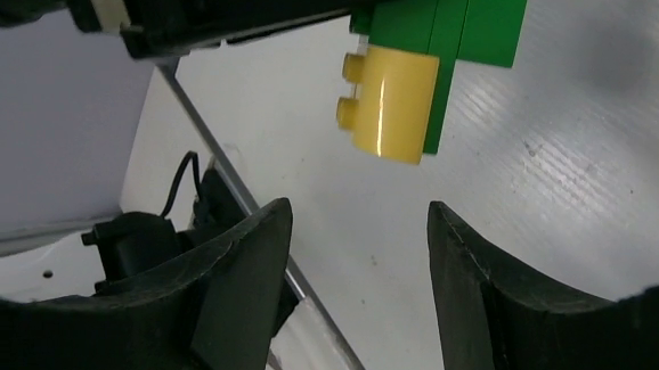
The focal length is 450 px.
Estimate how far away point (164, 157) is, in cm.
61.4
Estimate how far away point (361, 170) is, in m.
0.367
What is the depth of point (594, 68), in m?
0.242
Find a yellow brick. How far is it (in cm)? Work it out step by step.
Pixel: (393, 101)
Endpoints: (375, 154), (394, 50)
Size in the image = √((394 − 375)² + (154 − 50)²) = 106 px
Real size ≈ 3.1 cm
Distance = focal length × real size ÷ size in the image = 450 × 3.1 ÷ 106 = 13.2 cm
